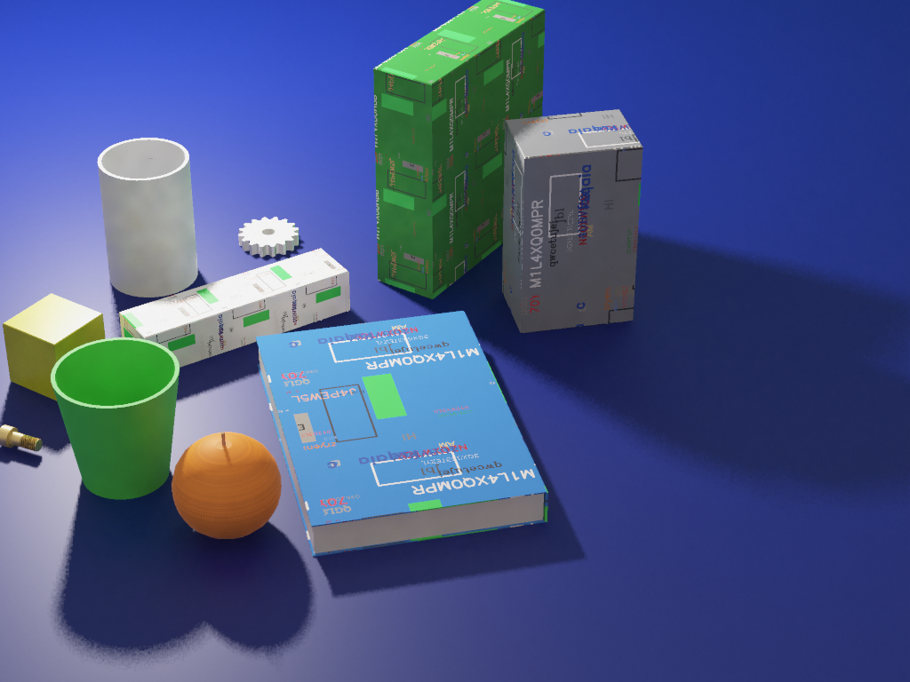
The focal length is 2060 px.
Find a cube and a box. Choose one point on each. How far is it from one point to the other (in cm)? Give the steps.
Cube: pixel (47, 339), depth ≈ 154.1 cm
Box: pixel (451, 140), depth ≈ 163.6 cm
Gap in the image plane ≈ 34.1 cm
Depth gap = 163.6 - 154.1 = 9.5 cm
Total distance = √(gap in the image plane² + depth gap²) = √(34.1² + 9.5²) = 35.4 cm
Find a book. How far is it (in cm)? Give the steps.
Position in the image: (396, 433)
Opposite edges: (281, 447), (511, 413)
Size in pixels = √((511 - 281)² + (447 - 413)²) = 232 px
Physical size ≈ 16.9 cm
Depth = focal length · physical size / size in pixels = 2060 · 16.9 / 232 = 150.1 cm
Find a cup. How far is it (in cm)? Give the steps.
Position in the image: (119, 433)
Opposite edges: (115, 337), (115, 498)
Size in pixels = 498 - 337 = 161 px
Physical size ≈ 11.6 cm
Depth = focal length · physical size / size in pixels = 2060 · 11.6 / 161 = 148.4 cm
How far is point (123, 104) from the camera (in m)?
1.99
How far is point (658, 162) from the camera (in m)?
1.90
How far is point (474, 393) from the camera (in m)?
1.53
